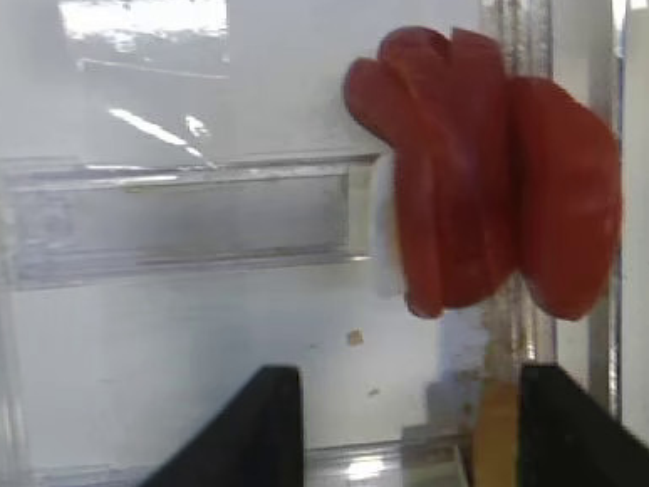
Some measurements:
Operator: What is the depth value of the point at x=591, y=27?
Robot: Approx. 256 mm
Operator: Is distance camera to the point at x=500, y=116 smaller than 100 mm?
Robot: Nope
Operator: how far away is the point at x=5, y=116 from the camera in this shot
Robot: Approx. 266 mm
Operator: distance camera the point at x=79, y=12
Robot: Approx. 261 mm
